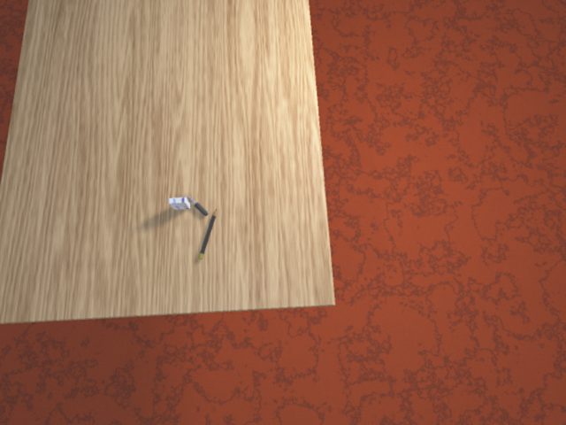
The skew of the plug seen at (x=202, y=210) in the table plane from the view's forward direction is 47 degrees.
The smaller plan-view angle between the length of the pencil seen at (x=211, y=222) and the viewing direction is 14 degrees.
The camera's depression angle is 74 degrees.
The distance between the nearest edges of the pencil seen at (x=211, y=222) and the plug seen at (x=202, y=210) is 1.1 cm.
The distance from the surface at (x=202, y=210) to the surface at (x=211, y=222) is 4.1 cm.
